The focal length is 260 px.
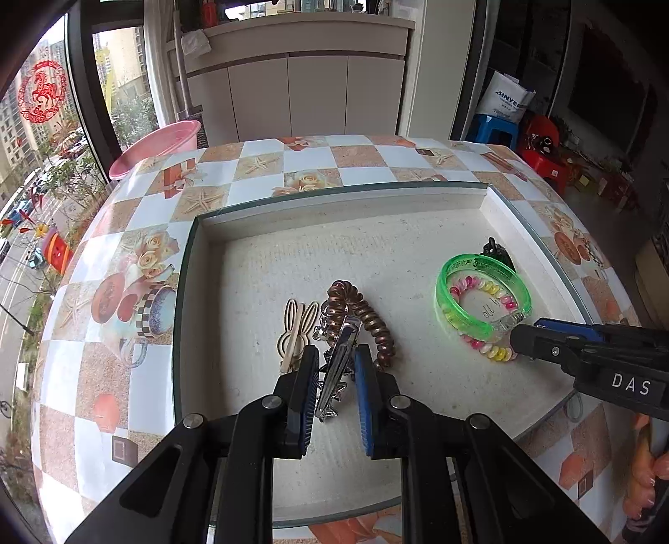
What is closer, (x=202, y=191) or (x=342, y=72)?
(x=202, y=191)

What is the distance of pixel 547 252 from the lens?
0.571ft

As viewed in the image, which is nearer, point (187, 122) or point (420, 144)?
point (420, 144)

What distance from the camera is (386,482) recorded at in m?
0.110

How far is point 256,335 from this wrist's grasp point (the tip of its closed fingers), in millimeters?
60

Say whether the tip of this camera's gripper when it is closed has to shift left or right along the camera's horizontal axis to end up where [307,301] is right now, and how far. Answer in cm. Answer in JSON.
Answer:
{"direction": "left", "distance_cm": 2.0}

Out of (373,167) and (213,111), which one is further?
(213,111)

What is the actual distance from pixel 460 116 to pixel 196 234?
1437mm

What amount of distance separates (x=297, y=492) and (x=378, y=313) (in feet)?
0.405

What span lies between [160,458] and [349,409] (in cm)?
10.6

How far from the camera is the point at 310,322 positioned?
0.163 m

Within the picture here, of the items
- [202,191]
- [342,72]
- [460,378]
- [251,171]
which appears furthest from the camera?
[342,72]

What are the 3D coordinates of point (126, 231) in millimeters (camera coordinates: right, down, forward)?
(-231, -61, 209)

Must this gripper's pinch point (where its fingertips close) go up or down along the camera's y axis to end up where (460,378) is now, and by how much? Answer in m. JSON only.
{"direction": "down", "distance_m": 0.024}

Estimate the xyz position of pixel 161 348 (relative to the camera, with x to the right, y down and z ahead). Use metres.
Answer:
(-0.126, 0.044, 0.150)

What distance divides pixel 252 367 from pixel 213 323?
43mm

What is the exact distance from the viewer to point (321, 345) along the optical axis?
0.156 m

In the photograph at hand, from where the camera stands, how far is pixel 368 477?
112 millimetres

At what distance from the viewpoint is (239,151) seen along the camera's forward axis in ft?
1.040

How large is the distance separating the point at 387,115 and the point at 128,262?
1.399 meters

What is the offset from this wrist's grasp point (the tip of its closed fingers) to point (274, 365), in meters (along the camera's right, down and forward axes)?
(-0.038, 0.013, 0.018)

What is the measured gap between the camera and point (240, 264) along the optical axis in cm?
19.3

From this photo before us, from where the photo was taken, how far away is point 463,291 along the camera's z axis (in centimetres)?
18.0

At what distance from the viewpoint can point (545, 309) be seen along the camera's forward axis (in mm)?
176

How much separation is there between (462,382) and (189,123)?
3.614 feet

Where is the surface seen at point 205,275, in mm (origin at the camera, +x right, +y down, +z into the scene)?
(-100, -8, 179)

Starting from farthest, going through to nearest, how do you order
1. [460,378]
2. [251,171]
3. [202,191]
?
[251,171], [202,191], [460,378]
